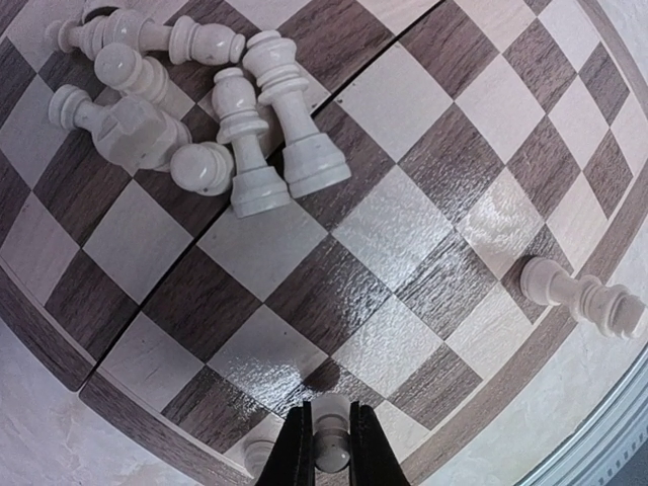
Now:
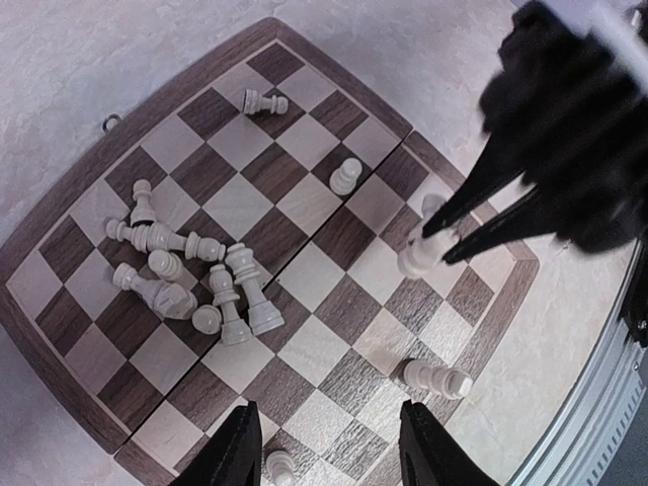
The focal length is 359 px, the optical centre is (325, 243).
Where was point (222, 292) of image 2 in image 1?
[233, 115]
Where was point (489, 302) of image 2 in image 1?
[627, 187]
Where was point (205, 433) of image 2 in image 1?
[205, 365]
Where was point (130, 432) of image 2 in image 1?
[94, 362]
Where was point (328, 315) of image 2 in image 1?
[422, 169]
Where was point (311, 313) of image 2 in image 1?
[394, 163]
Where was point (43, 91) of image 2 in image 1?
out of view
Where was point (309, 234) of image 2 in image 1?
[394, 31]
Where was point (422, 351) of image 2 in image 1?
[548, 245]
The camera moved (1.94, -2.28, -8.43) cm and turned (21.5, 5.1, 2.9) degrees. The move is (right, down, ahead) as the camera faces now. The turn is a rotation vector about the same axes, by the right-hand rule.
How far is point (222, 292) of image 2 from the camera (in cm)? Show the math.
In image 1: (233, 115)
Lens distortion: too large to triangulate
Depth ≈ 17.7 cm
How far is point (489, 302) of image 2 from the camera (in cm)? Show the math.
In image 1: (627, 187)
Lens distortion: too large to triangulate
Depth ≈ 22.6 cm
